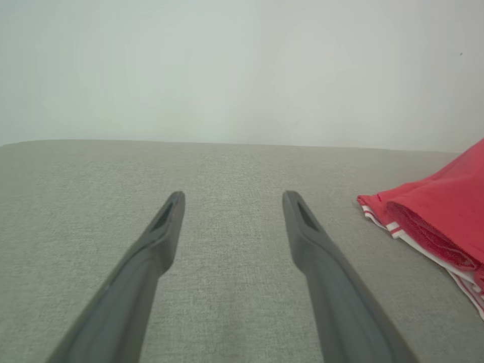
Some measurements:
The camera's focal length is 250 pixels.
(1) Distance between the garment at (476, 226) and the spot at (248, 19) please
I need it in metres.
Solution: 0.488
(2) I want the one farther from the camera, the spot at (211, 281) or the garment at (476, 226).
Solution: garment at (476, 226)
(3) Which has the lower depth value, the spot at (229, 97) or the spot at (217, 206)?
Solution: spot at (217, 206)
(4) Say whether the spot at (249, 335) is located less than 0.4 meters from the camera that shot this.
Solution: yes
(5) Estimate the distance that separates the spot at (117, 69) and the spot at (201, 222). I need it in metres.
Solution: 0.422
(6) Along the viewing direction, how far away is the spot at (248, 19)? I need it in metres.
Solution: 0.489
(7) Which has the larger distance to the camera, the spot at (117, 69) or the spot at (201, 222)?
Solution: spot at (117, 69)
